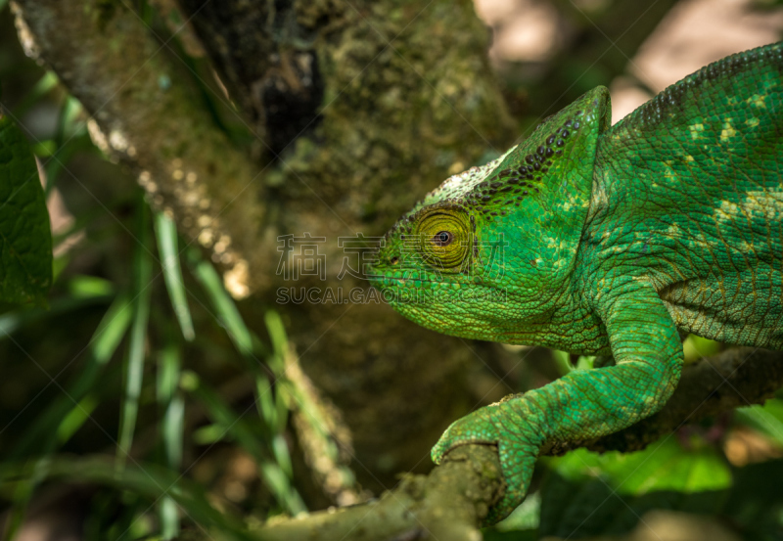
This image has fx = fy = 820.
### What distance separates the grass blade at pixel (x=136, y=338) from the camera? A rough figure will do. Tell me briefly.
The distance between the lens and the grass blade at pixel (x=136, y=338) is 29 centimetres.

